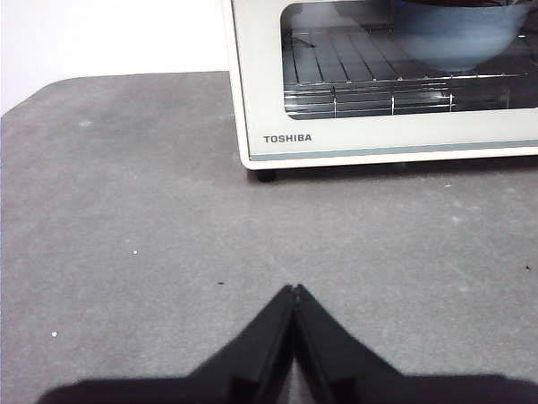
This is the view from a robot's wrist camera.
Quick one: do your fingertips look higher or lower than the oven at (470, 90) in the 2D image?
lower

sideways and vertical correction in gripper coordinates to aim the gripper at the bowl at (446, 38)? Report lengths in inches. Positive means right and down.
[4.6, -3.5]

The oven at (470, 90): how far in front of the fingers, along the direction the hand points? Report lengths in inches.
9.7

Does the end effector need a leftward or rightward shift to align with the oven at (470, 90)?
right

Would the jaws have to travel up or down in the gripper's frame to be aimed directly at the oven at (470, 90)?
up

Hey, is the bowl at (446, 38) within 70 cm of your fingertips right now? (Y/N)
Y

